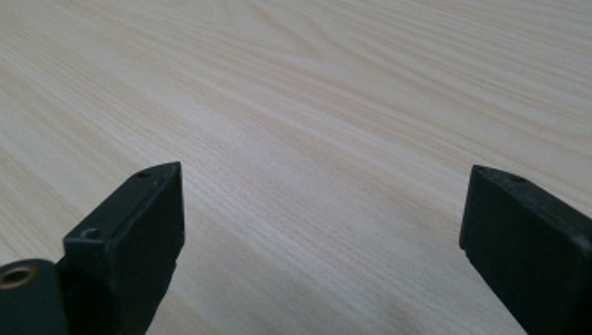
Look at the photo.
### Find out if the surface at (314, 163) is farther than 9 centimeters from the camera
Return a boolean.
true

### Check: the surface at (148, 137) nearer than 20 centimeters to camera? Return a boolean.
true

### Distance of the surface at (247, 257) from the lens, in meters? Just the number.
0.13

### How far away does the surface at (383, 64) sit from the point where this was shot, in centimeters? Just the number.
20

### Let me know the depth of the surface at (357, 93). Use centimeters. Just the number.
18

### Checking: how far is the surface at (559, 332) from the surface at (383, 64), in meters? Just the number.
0.15

